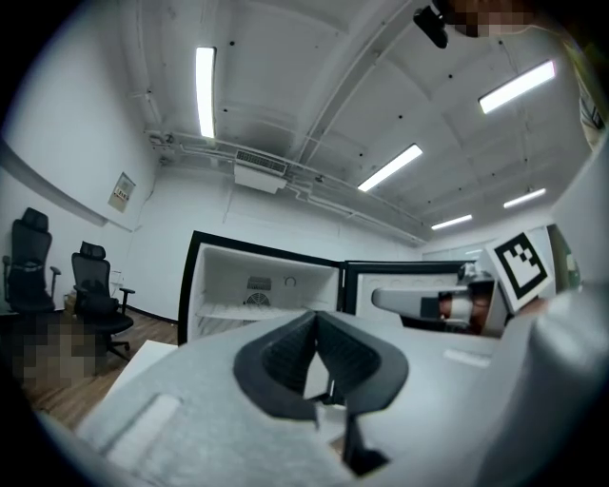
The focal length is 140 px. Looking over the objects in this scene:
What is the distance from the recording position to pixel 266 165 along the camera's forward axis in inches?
89.21

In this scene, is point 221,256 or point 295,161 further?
point 295,161

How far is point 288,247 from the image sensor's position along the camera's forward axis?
116.28 inches

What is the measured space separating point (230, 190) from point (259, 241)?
4.070ft

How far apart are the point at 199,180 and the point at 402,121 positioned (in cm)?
393.6

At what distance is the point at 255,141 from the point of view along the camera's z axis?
2.27 metres

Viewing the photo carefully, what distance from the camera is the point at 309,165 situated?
2953mm

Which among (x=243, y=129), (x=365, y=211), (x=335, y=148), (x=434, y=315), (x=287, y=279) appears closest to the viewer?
(x=434, y=315)

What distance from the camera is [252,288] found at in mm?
490

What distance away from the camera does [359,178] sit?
3150mm

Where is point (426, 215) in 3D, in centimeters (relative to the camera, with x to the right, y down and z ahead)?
(401.3, -91.2, 399.3)

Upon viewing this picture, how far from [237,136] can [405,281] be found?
123.99 inches

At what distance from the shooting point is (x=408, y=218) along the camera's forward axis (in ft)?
13.54

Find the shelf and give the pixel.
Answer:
[238, 309]

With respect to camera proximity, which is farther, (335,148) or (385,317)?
(335,148)

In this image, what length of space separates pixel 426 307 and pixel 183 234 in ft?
10.52

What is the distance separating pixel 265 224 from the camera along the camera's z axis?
285.4 cm

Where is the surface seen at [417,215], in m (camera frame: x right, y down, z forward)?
(3.590, -0.887, 4.007)
